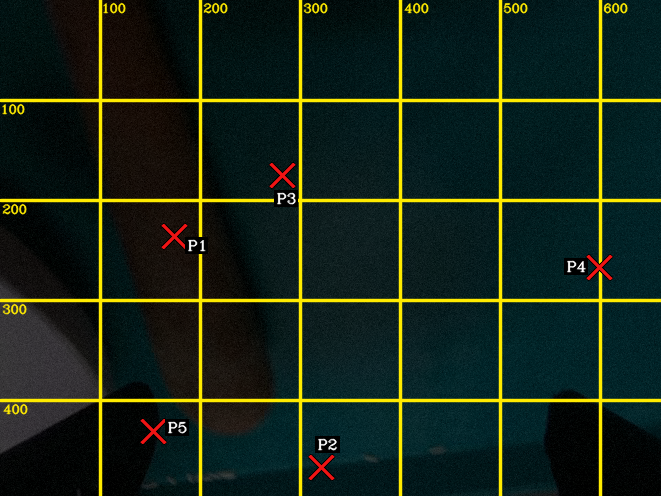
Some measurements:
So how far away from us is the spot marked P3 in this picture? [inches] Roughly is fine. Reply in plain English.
The spot marked P3 has a depth from the camera of 4 inches.
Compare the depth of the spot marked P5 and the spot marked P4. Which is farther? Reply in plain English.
In this photo, of the spot marked P5 and the spot marked P4, the more distant one is the spot marked P4.
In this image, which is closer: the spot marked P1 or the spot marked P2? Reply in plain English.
Measured from the camera, the closer of the spot marked P1 and the spot marked P2 is the spot marked P1.
